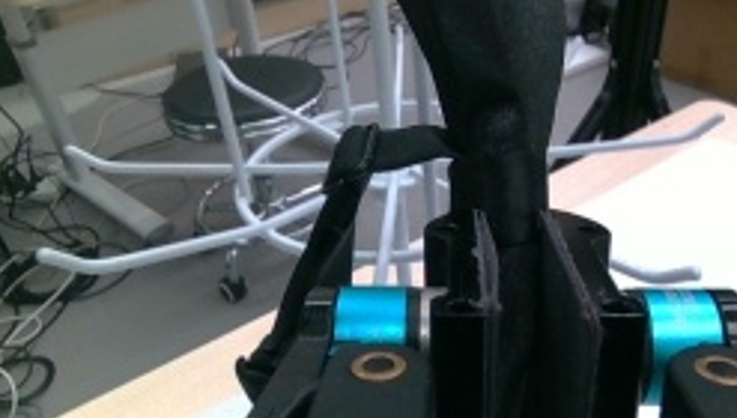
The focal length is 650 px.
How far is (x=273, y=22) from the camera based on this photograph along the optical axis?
2.635 meters

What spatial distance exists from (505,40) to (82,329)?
1.515 m

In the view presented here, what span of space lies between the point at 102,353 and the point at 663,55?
1.831 metres

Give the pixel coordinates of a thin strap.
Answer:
(338, 198)

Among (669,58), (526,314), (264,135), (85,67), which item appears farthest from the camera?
(669,58)

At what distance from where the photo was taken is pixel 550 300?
9.2 cm

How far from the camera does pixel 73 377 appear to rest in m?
1.343

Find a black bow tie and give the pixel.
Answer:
(493, 43)

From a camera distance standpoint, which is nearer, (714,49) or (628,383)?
(628,383)

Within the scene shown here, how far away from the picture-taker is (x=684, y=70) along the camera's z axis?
6.599ft

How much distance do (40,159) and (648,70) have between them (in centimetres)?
165.7

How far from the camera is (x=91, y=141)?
2124 mm

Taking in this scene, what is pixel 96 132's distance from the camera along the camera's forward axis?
2171 mm

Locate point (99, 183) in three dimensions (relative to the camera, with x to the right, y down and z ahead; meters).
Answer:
(-0.684, -0.063, 1.771)

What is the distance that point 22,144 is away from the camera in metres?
2.028

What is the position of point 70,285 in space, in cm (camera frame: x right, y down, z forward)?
(-67.3, 17.6, 156.2)

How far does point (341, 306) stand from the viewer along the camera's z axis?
87mm

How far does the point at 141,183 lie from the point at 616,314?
193.4 cm

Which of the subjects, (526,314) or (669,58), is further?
(669,58)
